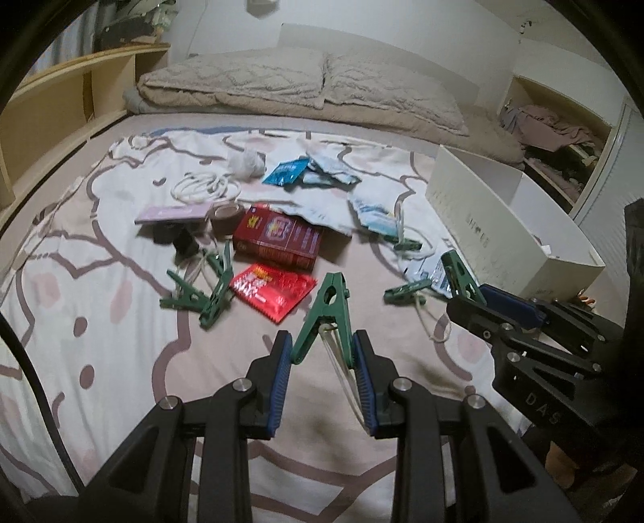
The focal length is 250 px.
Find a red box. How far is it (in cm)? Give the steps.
Location: (278, 237)
Edge pixels: (237, 225), (318, 253)
Span in the image = √((318 - 237)² + (253 - 225)²) = 86 px
Physical span ≈ 9.0 cm
Depth = focal length · physical span / span in the image = 250 · 9.0 / 86 = 26.2 cm
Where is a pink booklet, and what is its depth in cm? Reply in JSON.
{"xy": [173, 213], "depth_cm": 25.7}
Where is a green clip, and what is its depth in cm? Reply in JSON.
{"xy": [328, 310], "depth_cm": 12.1}
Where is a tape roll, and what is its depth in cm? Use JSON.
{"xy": [228, 215], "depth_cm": 25.3}
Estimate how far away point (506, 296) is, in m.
0.14
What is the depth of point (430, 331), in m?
0.23
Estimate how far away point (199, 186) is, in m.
0.34
